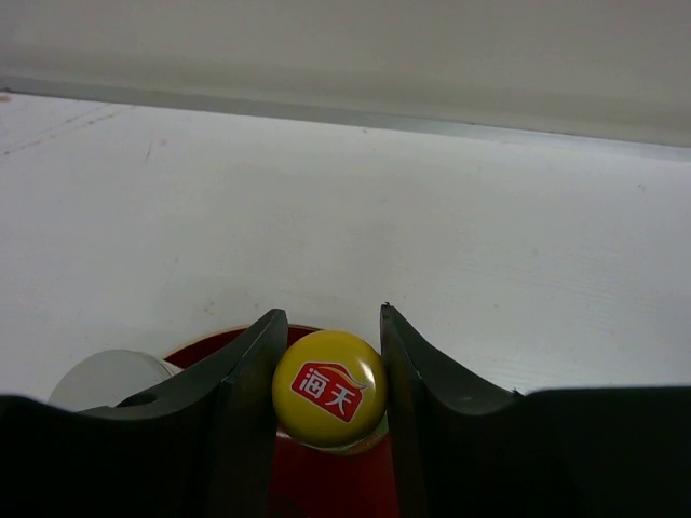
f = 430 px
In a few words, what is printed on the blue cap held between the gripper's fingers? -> The cap is yellow; it bears Chinese characters.
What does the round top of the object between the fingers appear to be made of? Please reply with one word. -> Plastic
whether the spot @ (328, 391) is farther from the viewer than pixel (634, 248)
(Y/N) -> N
Estimate depth: pixel (363, 488). -> 28.8 cm from the camera.
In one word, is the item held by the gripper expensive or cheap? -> Unknown
